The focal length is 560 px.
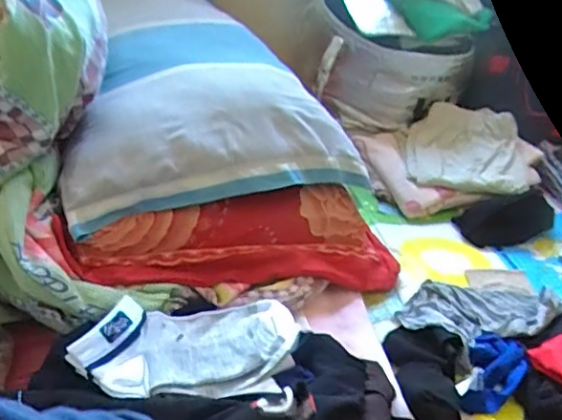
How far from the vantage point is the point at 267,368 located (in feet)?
1.64

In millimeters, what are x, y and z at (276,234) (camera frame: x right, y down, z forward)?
(-5, 31, 701)

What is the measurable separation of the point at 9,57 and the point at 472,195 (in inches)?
27.38

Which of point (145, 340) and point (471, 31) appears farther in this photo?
point (471, 31)

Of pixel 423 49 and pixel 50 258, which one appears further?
pixel 423 49

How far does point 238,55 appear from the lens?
2.712 ft

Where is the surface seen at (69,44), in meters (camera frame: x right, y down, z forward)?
(-0.223, -0.174, 0.587)

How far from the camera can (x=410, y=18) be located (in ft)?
3.23

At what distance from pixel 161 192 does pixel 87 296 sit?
0.14 m

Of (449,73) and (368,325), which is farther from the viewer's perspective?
(449,73)

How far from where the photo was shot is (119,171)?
610 mm

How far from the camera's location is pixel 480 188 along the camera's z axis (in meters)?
0.92

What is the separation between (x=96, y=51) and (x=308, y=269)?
357 mm

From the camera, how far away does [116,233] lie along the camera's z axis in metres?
0.61

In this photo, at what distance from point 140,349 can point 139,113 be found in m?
0.28

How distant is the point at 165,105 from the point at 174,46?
0.472 feet

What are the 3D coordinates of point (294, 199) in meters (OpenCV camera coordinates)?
(0.017, -0.013, 0.701)

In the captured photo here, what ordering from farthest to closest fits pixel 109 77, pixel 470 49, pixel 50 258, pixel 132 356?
pixel 470 49 > pixel 109 77 > pixel 50 258 > pixel 132 356

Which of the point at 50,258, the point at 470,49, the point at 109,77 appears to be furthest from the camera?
the point at 470,49

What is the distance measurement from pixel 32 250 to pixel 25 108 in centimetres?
14.5

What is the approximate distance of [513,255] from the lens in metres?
0.84

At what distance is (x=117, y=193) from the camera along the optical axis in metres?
0.61

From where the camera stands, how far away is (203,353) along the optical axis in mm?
518
